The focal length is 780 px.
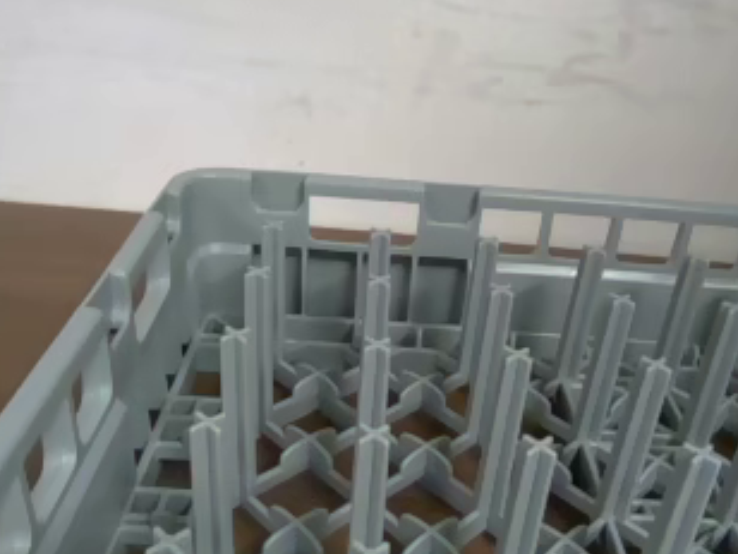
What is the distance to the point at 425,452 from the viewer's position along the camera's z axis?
13.65 inches

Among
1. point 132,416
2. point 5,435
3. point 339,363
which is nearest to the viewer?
point 5,435

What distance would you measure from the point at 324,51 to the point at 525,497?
0.409 meters

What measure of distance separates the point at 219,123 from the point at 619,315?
0.357 metres

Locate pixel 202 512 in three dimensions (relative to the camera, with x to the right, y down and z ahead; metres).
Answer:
(-0.056, 0.079, 0.259)

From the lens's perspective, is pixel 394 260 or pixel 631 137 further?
pixel 631 137

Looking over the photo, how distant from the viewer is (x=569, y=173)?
0.612 meters

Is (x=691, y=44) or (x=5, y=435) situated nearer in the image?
(x=5, y=435)

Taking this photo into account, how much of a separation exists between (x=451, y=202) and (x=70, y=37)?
32.8cm

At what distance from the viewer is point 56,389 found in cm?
24.9

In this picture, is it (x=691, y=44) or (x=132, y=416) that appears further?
(x=691, y=44)

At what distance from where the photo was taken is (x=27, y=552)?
0.228m

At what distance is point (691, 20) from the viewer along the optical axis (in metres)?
0.562

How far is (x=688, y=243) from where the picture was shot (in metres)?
0.438

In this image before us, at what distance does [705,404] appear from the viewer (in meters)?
0.367

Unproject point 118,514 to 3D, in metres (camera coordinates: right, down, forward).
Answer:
(-0.098, 0.093, 0.301)

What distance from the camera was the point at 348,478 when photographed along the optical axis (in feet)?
1.140

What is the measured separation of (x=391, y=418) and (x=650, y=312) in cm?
16.2

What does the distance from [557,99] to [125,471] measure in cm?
42.1

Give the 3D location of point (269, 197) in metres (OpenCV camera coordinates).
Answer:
(-0.055, -0.043, 0.437)

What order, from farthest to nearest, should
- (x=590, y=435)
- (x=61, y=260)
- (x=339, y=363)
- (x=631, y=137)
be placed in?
(x=631, y=137)
(x=61, y=260)
(x=339, y=363)
(x=590, y=435)

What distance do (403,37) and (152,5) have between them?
181 mm

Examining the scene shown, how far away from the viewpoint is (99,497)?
0.280 meters
